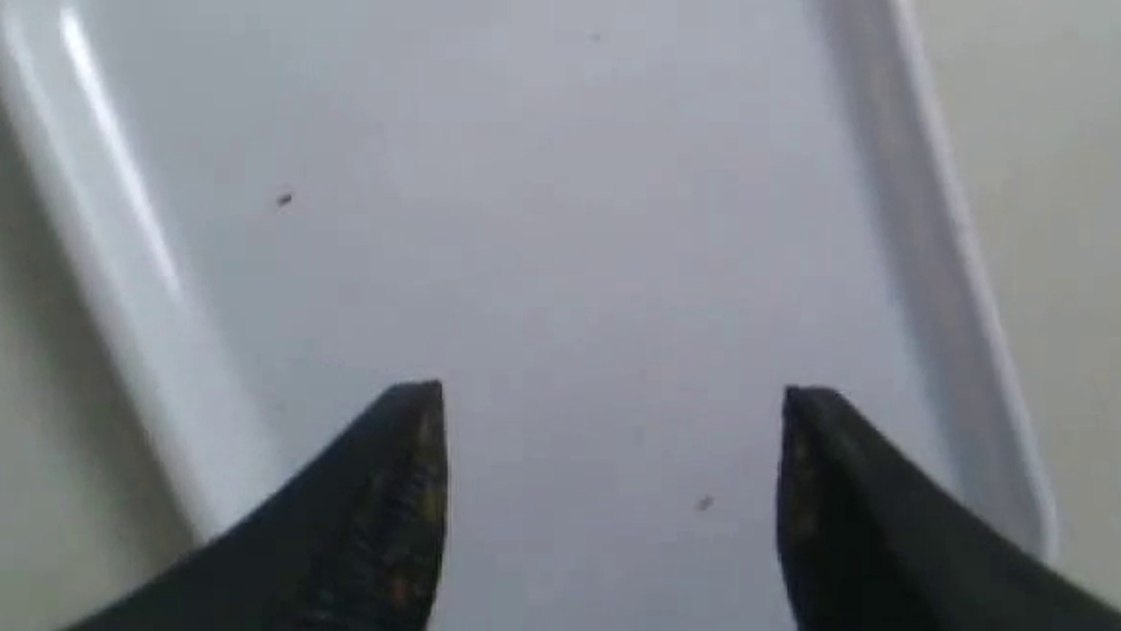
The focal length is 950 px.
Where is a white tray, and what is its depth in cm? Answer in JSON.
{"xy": [583, 105], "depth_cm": 22.2}
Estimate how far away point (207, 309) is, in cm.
20.1
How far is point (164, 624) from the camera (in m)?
0.067
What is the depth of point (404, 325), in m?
0.214
